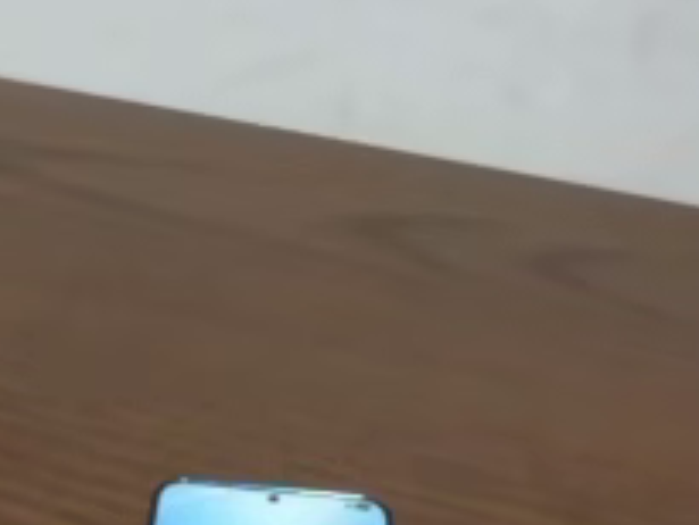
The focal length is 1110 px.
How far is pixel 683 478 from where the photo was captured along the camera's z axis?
15.92 inches

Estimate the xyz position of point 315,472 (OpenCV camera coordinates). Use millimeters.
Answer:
(-12, 71, 374)

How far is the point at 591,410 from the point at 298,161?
22.7 cm

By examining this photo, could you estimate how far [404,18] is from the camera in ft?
1.934

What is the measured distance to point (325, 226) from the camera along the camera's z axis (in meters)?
0.530

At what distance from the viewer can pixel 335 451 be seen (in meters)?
0.387

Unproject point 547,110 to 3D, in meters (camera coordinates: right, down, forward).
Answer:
(0.104, -0.080, 0.605)

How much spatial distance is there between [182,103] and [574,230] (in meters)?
0.226

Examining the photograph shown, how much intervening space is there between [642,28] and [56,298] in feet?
1.080

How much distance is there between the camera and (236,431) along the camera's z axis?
38.7cm

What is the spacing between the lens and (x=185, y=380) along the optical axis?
40.9 cm

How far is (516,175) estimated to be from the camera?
61.6 centimetres

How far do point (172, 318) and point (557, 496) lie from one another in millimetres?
164

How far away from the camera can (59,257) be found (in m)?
0.470

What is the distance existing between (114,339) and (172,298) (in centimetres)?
3.9

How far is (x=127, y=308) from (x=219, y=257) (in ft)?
0.201

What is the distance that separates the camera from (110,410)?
0.385 m

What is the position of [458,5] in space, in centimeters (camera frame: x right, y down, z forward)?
(5.5, -13.2, 58.4)
